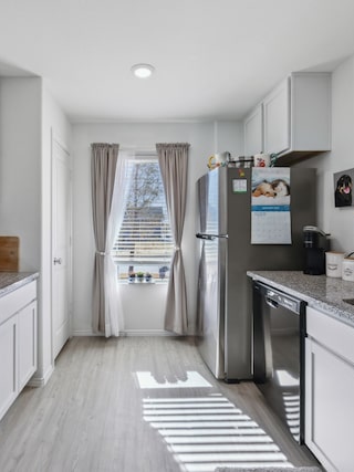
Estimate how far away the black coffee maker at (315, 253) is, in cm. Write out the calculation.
Opposite edges: (315, 226), (315, 275)
True size ≈ 36.1 cm
Apparent size = 275 - 226 = 49 px
Focal length ≈ 310 px
Distance = focal length * true size / apparent size = 310 * 36.1 / 49 = 228.4 cm
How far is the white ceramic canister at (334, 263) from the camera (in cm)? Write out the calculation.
Opposite edges: (334, 251), (335, 278)
True size ≈ 18.4 cm
Apparent size = sqrt((335 - 334)^2 + (278 - 251)^2) = 27 px
Distance = focal length * true size / apparent size = 310 * 18.4 / 27 = 211.3 cm
